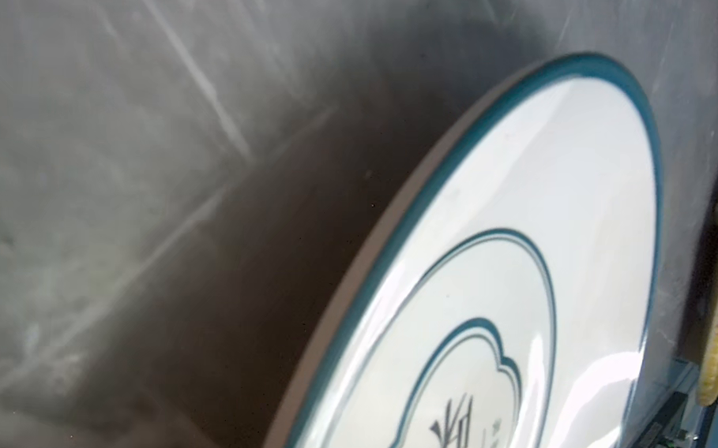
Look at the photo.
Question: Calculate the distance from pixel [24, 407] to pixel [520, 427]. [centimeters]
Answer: Roughly 14.3 centimetres

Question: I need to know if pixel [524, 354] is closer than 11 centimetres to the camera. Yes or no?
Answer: No

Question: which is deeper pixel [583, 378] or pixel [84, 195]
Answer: Pixel [583, 378]

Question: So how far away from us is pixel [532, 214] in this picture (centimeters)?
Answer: Roughly 13.2 centimetres

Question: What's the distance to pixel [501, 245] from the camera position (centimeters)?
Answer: Roughly 12.5 centimetres

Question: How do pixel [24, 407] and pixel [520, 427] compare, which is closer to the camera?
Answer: Pixel [24, 407]

